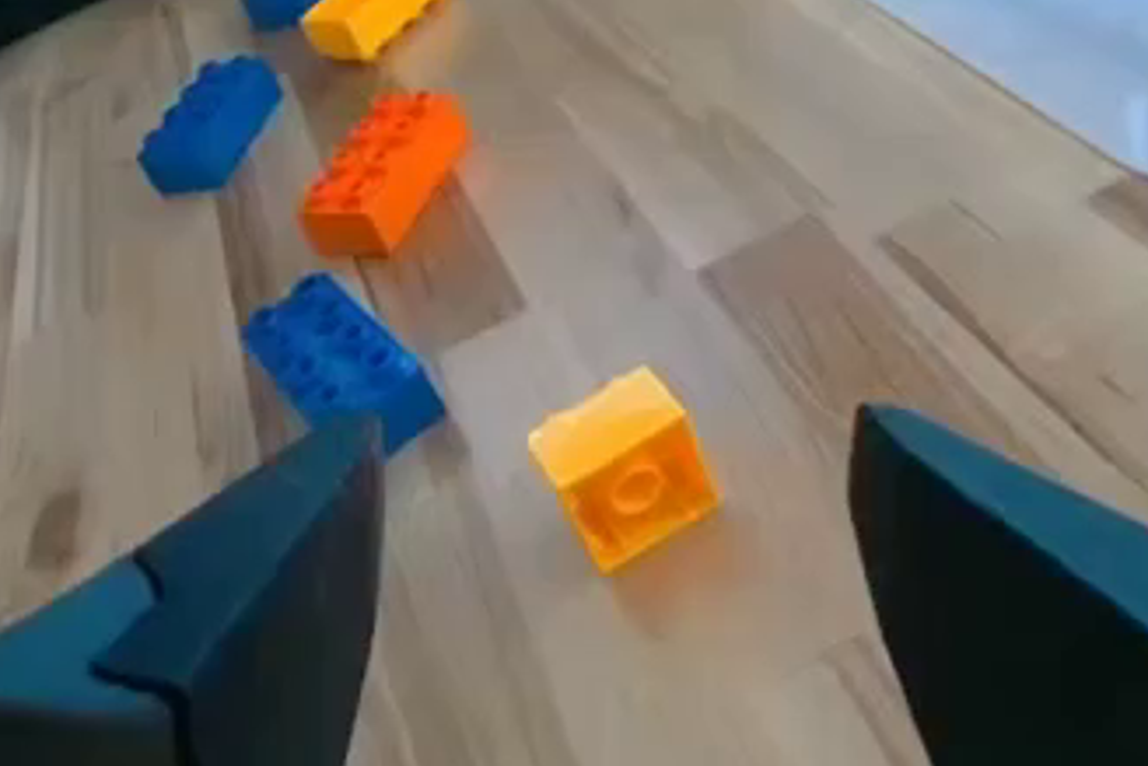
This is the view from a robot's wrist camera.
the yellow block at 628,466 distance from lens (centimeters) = 24.3
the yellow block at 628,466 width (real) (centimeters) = 3.3
